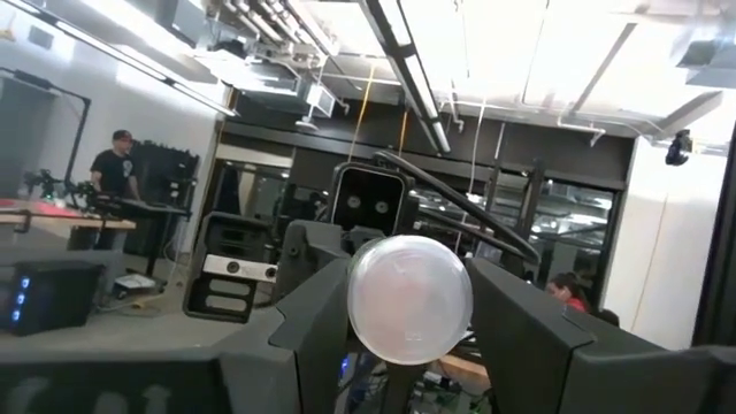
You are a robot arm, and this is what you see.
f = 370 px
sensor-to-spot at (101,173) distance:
3.8 m.
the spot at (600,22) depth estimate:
2.6 m.
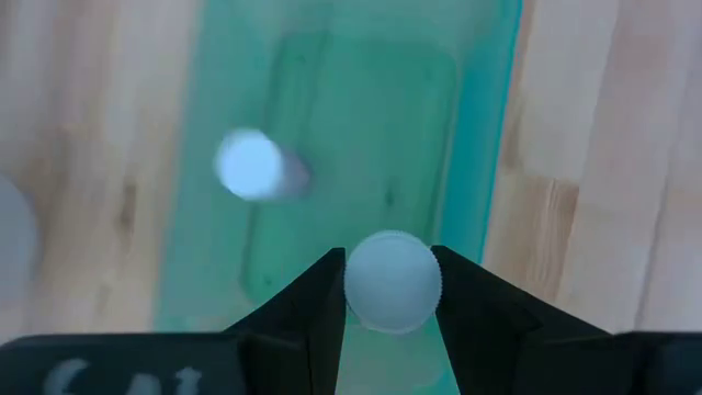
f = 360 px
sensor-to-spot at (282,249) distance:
0.2 m.
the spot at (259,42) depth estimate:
0.2 m.
